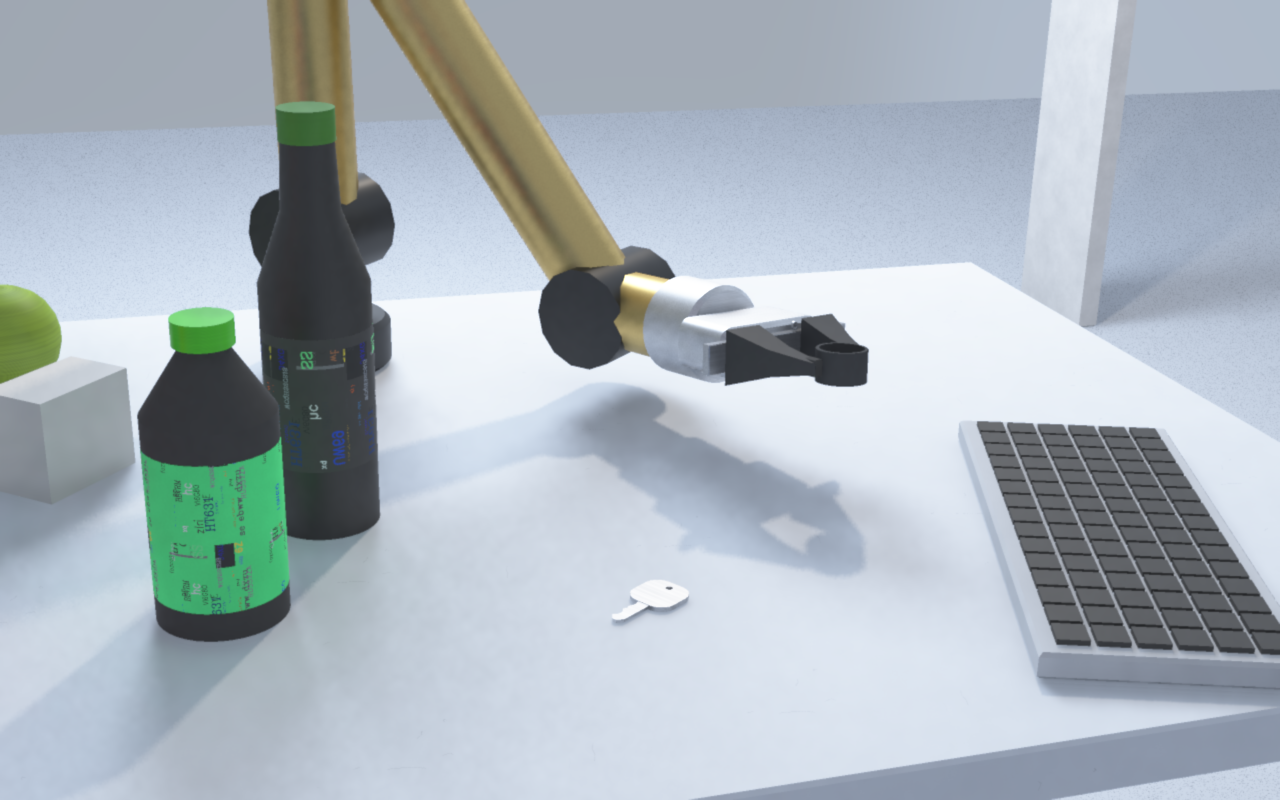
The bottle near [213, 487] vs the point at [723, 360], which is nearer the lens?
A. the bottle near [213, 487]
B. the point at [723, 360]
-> A.
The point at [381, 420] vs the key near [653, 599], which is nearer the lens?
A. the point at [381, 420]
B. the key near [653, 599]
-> B.
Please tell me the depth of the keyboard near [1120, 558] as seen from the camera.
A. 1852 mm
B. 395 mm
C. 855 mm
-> C.
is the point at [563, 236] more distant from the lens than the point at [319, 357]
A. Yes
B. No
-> A.
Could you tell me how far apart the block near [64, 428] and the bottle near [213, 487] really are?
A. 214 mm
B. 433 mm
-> A.
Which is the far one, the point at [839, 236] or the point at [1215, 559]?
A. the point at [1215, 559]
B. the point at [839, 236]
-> B.
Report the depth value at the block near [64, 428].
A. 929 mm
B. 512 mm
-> A.
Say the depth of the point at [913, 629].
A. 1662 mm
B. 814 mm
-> B.
